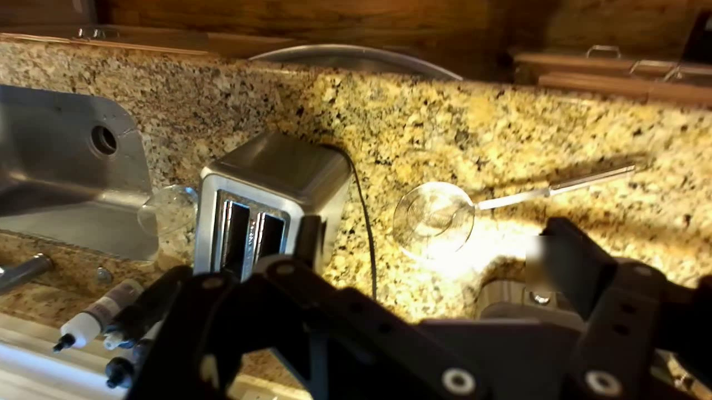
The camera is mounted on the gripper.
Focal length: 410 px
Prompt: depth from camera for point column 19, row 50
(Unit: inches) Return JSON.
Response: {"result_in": 32.4}

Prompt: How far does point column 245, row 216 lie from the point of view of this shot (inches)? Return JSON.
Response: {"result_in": 25.0}

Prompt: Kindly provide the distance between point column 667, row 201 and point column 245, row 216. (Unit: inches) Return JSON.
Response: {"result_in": 25.6}

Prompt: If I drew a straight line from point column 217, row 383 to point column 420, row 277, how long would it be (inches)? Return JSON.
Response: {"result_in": 28.9}

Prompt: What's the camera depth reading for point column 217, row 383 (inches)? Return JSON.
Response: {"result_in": 3.4}

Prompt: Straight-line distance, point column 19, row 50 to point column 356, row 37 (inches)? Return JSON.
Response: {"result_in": 44.7}

